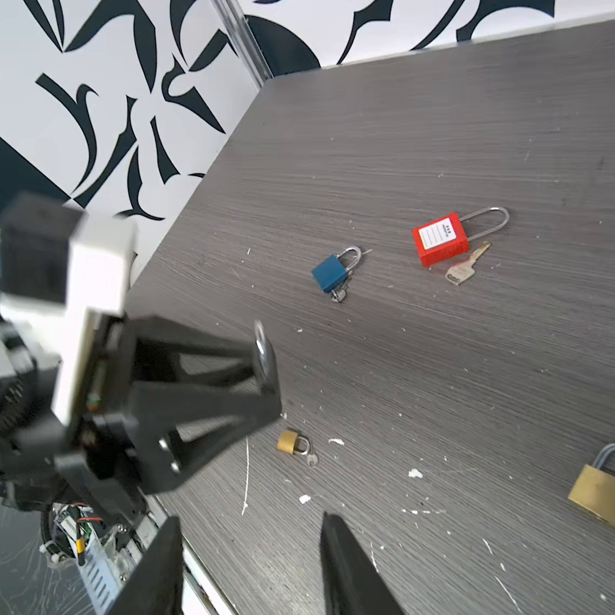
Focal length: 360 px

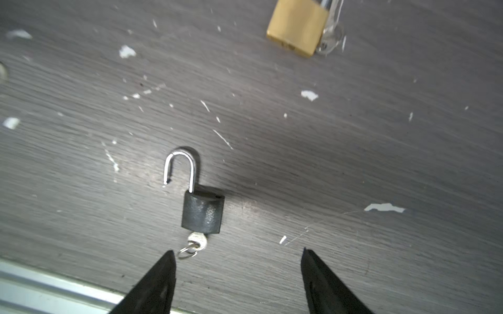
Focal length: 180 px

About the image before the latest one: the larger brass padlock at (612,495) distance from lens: 23.8 cm
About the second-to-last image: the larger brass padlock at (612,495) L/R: right
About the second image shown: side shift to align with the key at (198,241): left by 3.4 cm
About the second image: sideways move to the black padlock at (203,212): left by 2.7 cm
